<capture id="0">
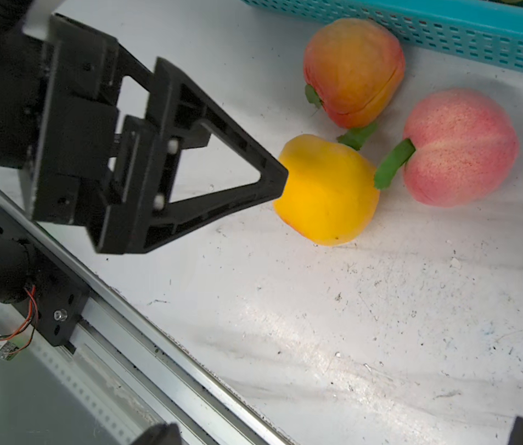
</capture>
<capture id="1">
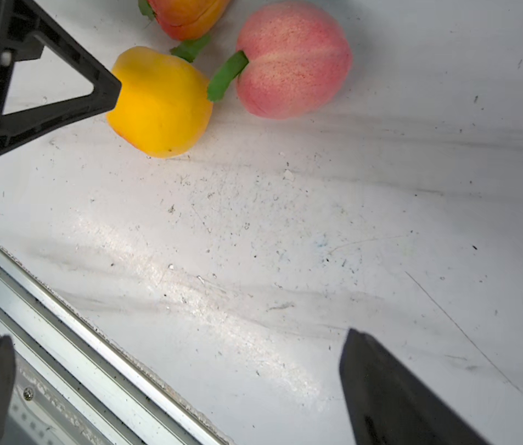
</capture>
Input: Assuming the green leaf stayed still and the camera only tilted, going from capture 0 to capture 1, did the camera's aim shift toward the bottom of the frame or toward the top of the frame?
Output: toward the bottom of the frame
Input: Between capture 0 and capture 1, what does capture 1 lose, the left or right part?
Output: left
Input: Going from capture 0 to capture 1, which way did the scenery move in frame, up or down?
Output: up
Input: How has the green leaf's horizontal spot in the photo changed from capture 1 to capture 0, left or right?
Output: right
